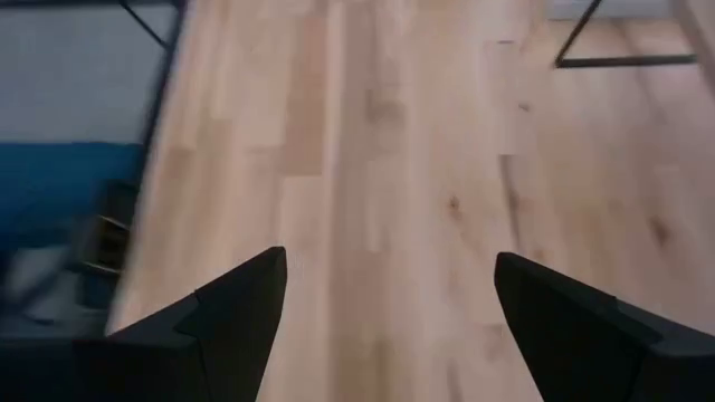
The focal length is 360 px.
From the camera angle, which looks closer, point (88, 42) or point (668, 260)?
point (668, 260)

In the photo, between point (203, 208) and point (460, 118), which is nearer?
point (203, 208)

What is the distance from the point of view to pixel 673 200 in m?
0.348

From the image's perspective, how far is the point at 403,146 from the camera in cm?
38.1

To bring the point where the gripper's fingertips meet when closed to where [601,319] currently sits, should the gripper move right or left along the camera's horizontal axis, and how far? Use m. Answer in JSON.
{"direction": "right", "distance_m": 0.035}

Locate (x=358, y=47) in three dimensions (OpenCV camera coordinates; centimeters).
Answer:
(-0.1, -18.9, 43.5)

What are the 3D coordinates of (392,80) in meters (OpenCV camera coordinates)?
(0.038, -0.141, 0.414)

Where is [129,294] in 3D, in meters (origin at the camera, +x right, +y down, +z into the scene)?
(-0.211, 0.083, 0.329)

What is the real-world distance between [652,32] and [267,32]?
467mm

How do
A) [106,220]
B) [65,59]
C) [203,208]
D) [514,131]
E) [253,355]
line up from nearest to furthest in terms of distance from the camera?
[253,355], [106,220], [203,208], [514,131], [65,59]

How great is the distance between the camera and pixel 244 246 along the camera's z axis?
1.129ft

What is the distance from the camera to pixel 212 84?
42.1cm

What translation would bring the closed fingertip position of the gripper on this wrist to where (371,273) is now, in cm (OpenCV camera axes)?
(0.1, 4.4, 22.2)

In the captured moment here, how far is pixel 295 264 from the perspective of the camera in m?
0.336

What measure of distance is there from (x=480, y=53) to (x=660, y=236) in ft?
0.873

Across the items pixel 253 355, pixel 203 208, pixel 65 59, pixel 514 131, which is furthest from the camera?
pixel 65 59

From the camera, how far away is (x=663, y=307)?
0.311 m

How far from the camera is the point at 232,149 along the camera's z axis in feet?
1.266

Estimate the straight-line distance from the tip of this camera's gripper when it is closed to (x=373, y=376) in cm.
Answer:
22.6

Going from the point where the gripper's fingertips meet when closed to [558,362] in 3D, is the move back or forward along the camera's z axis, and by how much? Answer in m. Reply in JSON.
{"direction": "back", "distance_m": 0.030}

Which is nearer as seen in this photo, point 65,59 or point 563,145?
point 563,145

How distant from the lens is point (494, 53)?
426mm

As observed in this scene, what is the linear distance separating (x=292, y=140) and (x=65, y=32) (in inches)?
64.69

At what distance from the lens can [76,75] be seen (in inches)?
53.02

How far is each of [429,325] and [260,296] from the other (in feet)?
0.842

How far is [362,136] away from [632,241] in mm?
278

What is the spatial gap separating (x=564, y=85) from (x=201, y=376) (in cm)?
46.0
